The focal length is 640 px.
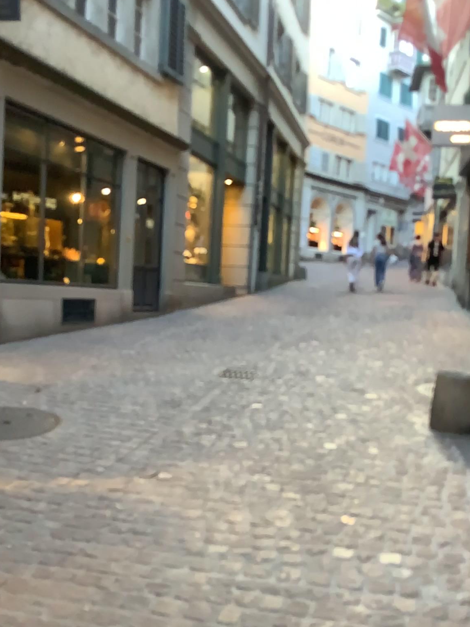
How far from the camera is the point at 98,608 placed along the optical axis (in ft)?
7.26

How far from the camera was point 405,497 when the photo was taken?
3.15 m

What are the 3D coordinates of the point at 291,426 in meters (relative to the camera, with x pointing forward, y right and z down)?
(4.33, 0.38, 0.77)

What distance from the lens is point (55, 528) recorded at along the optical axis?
2.83m

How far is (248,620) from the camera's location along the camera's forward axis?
2132 mm

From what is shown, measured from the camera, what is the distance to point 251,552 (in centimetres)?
261

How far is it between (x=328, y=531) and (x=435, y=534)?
1.53ft

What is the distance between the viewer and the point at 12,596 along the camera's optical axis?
2293 mm

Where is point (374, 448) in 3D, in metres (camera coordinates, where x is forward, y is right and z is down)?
(3.88, 0.85, 0.83)

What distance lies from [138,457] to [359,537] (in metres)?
1.50

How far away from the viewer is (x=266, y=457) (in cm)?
375

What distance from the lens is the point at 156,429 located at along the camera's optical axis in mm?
4263

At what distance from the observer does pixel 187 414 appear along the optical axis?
4618 mm

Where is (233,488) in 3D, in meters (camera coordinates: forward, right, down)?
(3.30, -0.01, 0.90)
